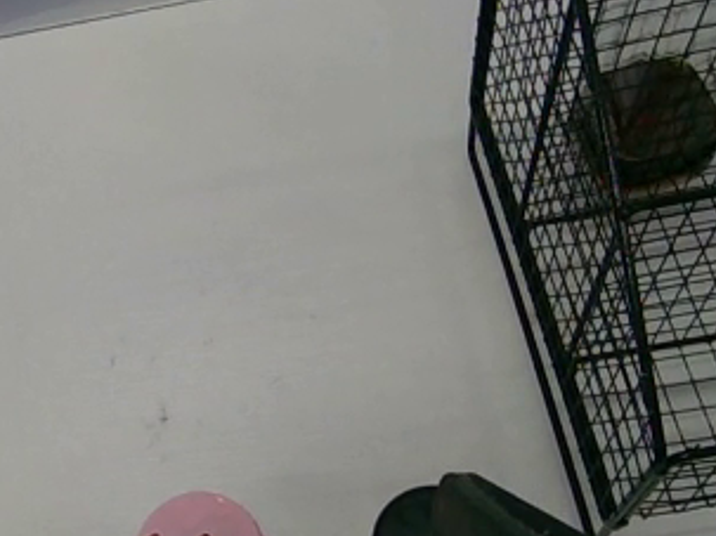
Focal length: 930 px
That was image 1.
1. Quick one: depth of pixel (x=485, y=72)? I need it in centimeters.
Around 48.0 cm
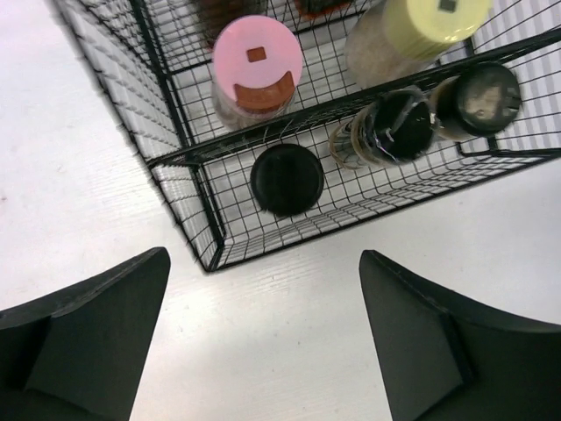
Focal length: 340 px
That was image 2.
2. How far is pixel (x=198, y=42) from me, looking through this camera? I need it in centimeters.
Around 29.6 cm
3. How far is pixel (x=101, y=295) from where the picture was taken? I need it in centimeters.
Around 9.3 cm
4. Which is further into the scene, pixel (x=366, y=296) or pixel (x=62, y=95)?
Pixel (x=62, y=95)
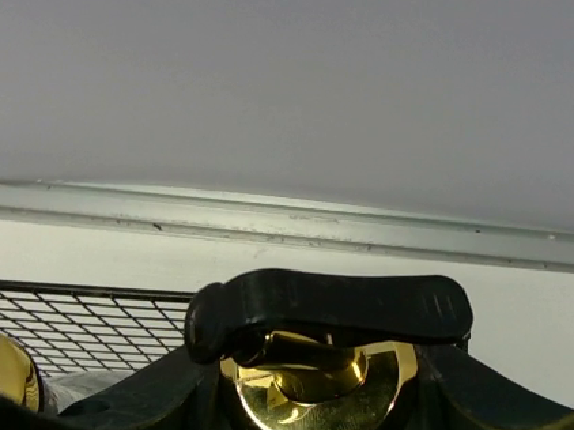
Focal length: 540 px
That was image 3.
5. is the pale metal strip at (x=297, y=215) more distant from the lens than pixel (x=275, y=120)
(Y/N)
Y
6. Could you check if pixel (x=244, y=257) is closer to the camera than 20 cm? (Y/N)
N
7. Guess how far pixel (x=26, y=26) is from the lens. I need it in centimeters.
Around 31.7 cm
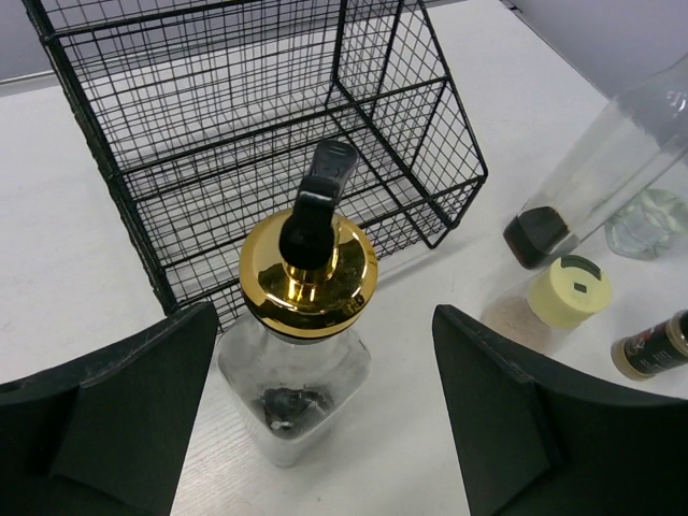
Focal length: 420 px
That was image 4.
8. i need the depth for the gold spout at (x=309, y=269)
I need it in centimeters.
Around 7.7 cm
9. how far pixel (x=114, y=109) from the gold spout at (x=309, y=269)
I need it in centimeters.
Around 48.4 cm
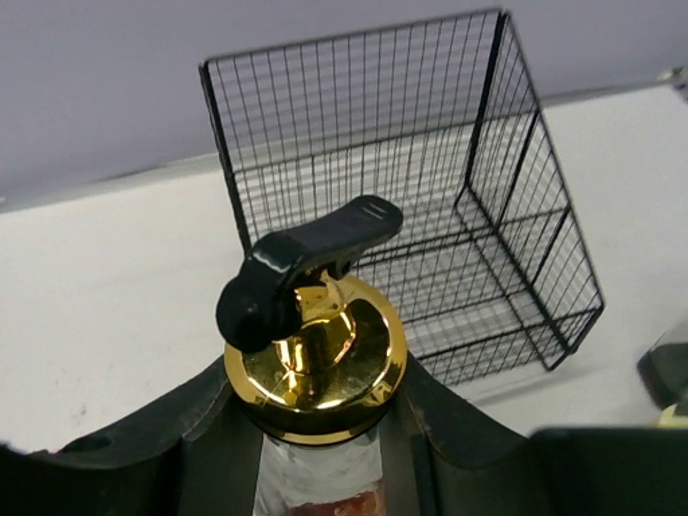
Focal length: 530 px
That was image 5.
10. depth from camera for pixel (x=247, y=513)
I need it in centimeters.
Around 11.1 cm
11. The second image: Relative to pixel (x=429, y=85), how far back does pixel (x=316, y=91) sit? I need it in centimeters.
Around 10.4 cm
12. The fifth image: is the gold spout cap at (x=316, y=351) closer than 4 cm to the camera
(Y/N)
N
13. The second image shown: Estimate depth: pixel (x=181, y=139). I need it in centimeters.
Around 27.8 cm
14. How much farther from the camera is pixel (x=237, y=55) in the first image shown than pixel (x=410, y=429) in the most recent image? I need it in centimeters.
48.9 cm
